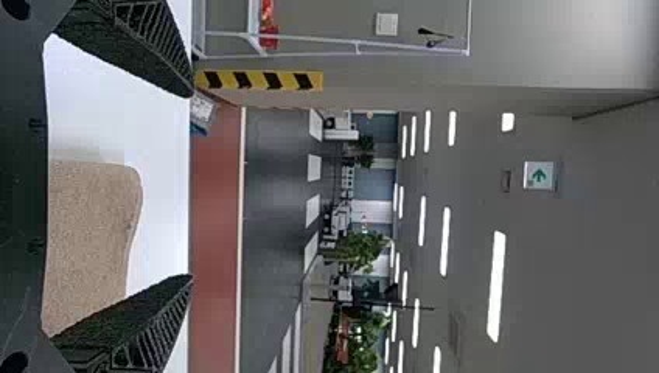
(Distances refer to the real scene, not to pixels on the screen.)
distance from pixel (306, 205) to pixel (442, 22) is roughly 5.11 meters
The estimated distance from pixel (414, 90) to pixel (109, 148) is 1.96 meters.
Between pixel (109, 148) and pixel (306, 205), the more distant from the lens is pixel (306, 205).
